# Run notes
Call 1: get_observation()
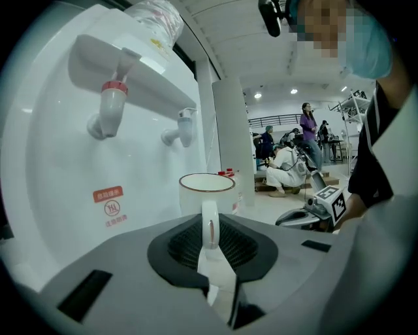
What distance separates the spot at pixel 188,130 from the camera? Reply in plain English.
From the lens, the spot at pixel 188,130 is about 0.5 ft away.
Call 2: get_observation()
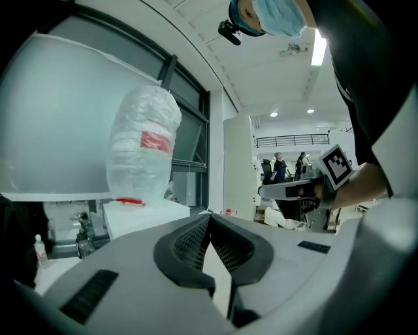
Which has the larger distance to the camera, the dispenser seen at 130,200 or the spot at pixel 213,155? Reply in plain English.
In terms of distance to the camera, between the dispenser seen at 130,200 and the spot at pixel 213,155 the larger belongs to the spot at pixel 213,155.
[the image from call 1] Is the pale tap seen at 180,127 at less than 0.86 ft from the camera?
Yes.
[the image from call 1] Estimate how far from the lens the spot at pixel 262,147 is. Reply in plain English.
The camera sees the spot at pixel 262,147 at a depth of 8.8 ft.
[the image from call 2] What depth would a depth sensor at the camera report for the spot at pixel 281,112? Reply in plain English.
The spot at pixel 281,112 is at a depth of 7.6 ft.
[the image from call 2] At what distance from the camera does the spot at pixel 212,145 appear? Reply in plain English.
The distance between the camera and the spot at pixel 212,145 comes out to 5.3 ft.
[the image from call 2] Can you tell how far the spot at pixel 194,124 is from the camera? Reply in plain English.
The camera sees the spot at pixel 194,124 at a depth of 5.2 ft.
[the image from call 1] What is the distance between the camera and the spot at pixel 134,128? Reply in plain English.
Looking through the camera, the spot at pixel 134,128 is about 0.4 ft away.
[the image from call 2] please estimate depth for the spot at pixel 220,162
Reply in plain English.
The estimated depth of the spot at pixel 220,162 from the camera is 5.0 ft.
